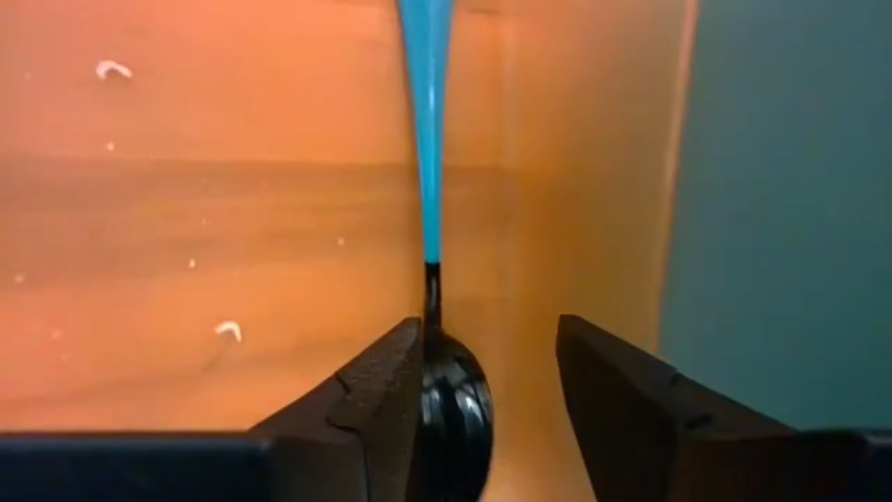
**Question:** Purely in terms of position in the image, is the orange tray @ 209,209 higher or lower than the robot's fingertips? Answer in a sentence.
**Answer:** The orange tray @ 209,209 is higher in the image.

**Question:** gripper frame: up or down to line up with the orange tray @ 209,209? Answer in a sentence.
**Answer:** Go up.

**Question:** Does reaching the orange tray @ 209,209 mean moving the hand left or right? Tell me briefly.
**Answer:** Left, judging by the image.

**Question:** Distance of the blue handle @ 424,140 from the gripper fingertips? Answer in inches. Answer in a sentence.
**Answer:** It's 2.5 inches.

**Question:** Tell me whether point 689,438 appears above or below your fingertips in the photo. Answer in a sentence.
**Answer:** Point 689,438 appears below the fingertips in the photo.

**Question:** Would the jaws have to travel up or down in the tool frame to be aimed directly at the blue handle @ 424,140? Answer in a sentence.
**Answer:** The gripper should go up.

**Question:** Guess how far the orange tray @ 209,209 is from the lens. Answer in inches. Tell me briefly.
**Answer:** 5.0 inches from the camera.

